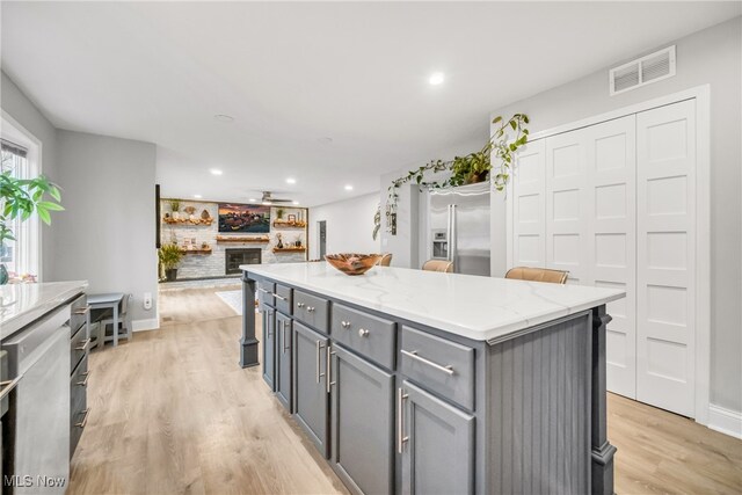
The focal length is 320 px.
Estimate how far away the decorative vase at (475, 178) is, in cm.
355.7
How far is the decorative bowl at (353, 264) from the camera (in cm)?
194.8
